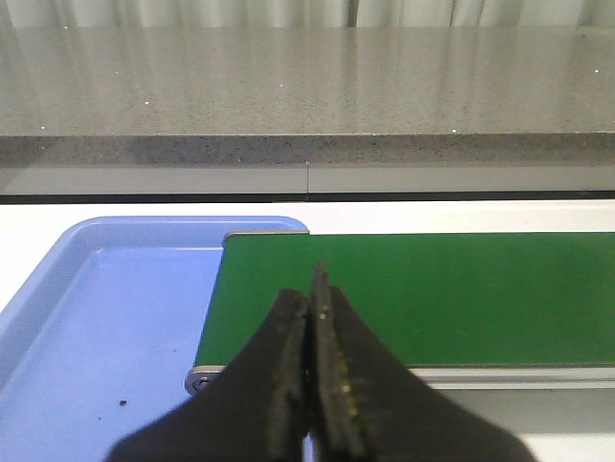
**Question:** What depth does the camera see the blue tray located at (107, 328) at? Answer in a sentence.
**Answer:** From the viewpoint of this photo, the blue tray located at (107, 328) is 42.5 cm away.

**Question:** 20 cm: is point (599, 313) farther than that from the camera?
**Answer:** Yes

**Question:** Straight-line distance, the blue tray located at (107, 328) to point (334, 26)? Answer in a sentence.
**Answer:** distance from the blue tray located at (107, 328) to point (334, 26) is roughly 90.0 cm

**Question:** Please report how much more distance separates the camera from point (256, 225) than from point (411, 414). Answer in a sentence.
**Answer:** The front-to-back separation from point (411, 414) back to point (256, 225) is 45.3 cm.

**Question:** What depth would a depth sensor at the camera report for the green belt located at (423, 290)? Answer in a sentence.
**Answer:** The scene depth at the green belt located at (423, 290) is 37.1 cm.

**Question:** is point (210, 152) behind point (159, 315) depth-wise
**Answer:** Yes

